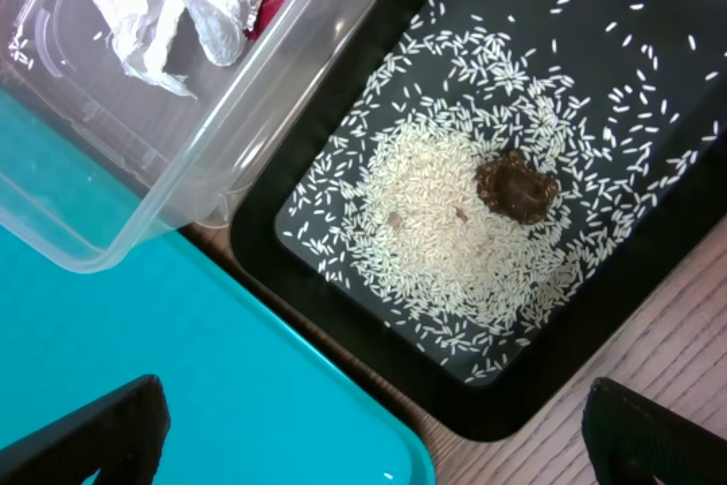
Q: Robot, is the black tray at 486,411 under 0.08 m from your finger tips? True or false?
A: False
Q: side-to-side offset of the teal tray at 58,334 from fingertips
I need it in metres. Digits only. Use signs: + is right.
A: -0.217
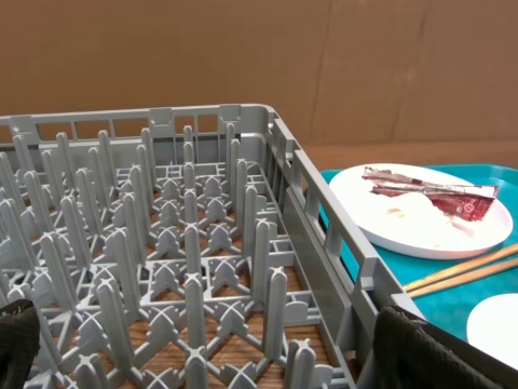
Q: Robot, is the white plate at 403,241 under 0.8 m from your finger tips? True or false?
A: True
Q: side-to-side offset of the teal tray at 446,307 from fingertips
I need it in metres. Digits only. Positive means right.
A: 0.203
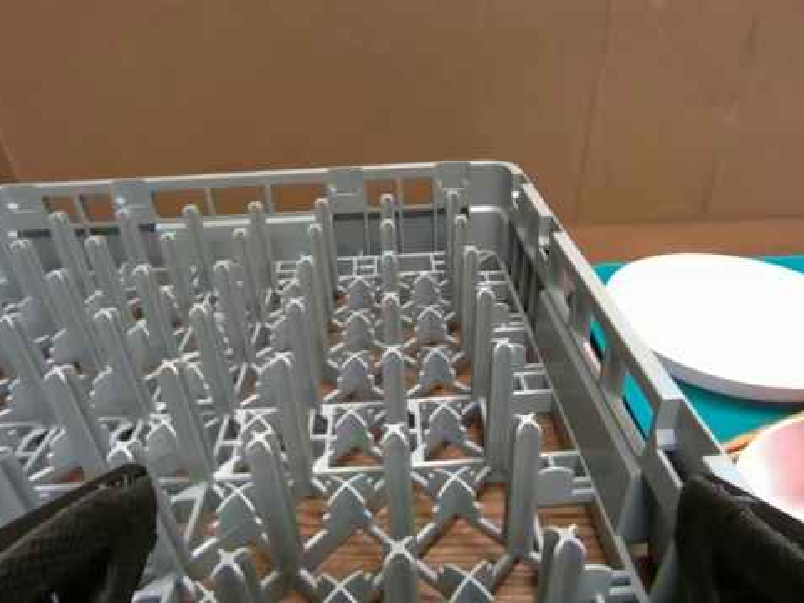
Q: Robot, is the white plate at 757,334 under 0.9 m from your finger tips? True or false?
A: True
